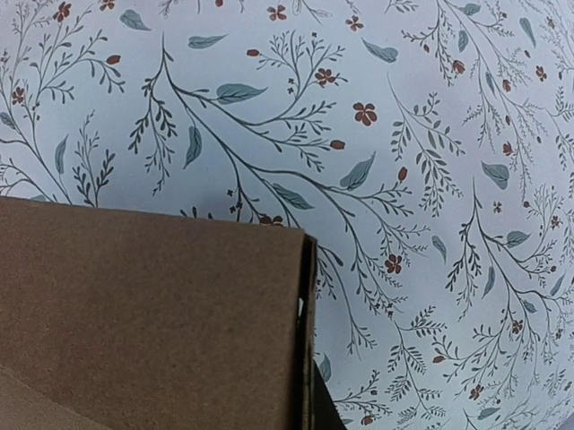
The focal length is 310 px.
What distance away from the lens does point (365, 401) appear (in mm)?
214

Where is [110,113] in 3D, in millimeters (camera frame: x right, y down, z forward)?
(-121, -68, 178)

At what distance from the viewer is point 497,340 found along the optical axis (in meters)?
0.22

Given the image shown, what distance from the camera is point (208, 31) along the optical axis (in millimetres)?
178

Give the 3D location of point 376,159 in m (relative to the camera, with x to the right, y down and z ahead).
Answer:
(0.058, -0.035, 0.195)

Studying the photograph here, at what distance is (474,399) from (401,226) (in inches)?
8.22

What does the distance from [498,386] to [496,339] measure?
0.220ft

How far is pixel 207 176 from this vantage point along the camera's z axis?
0.19m

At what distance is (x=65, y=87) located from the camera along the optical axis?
172 mm

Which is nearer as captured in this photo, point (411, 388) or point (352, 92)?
point (352, 92)

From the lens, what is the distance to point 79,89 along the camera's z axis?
6.83 inches

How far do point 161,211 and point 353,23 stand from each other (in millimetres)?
185

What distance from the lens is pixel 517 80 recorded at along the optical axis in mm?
199

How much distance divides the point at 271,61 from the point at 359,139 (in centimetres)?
7.8

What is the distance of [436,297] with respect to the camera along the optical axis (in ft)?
0.69

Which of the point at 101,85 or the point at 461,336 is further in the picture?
the point at 461,336

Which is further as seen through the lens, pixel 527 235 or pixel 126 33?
pixel 527 235

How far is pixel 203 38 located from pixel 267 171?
0.339 feet

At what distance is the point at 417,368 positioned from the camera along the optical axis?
21.5 cm

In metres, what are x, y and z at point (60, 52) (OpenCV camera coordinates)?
(-0.176, -0.125, 0.168)

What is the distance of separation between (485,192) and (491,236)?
36 mm
